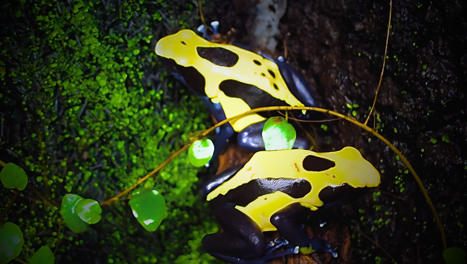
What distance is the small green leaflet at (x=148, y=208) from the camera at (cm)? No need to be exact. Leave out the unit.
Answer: 8
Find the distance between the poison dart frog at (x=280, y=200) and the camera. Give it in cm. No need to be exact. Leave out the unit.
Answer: 8
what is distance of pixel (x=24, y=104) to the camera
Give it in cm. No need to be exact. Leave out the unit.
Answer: 9
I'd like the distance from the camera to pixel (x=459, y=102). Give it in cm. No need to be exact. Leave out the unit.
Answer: 9
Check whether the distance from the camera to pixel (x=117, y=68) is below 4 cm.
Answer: no
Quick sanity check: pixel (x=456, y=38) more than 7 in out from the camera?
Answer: no
